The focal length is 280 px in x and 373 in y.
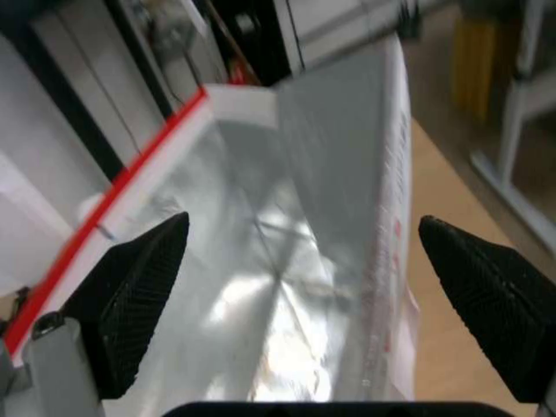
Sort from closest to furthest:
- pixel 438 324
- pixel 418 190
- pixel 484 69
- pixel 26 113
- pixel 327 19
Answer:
1. pixel 438 324
2. pixel 418 190
3. pixel 26 113
4. pixel 484 69
5. pixel 327 19

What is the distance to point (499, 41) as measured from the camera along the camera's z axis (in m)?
1.270

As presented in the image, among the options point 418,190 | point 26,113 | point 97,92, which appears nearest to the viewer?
point 418,190

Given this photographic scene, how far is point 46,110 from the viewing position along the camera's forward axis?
0.692 meters

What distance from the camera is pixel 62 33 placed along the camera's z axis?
0.769m

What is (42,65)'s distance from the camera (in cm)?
61.2

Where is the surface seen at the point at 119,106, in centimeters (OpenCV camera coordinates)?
(-54.9, -26.6, 95.8)

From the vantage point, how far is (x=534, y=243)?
42.50 inches

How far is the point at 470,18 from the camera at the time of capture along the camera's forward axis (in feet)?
4.426

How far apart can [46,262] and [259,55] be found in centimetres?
208.6

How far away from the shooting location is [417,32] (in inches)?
93.75

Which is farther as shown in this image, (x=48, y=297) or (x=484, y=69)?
(x=484, y=69)

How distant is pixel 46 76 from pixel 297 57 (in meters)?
2.173

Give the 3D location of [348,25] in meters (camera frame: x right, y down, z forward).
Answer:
(0.610, -1.209, 2.437)

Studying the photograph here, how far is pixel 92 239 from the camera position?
203mm

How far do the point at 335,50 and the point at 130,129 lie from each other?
2020mm

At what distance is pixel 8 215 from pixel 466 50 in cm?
187.5

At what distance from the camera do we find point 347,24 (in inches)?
95.66

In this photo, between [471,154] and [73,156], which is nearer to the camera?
[73,156]

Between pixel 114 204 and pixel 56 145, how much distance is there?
0.659m

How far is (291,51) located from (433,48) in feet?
3.755

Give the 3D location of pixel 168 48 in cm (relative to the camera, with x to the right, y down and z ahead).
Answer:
(-60.1, -66.0, 152.5)

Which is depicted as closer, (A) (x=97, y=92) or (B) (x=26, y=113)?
(B) (x=26, y=113)
